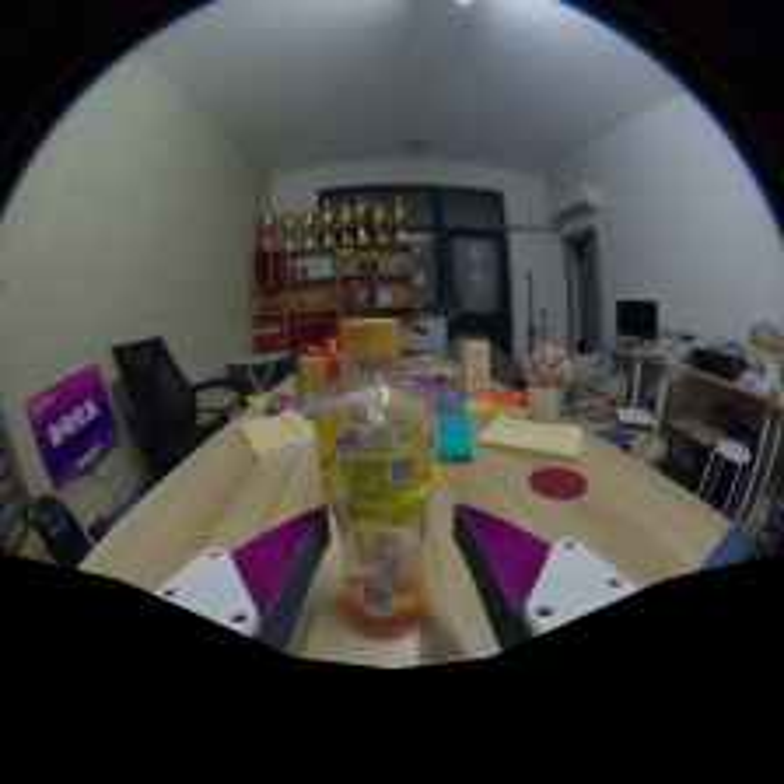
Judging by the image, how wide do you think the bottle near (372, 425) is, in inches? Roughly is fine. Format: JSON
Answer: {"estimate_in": 2}
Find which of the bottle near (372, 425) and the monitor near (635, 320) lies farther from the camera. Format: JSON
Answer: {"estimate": "monitor"}
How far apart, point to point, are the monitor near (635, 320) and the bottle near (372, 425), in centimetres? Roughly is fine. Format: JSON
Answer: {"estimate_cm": 314}
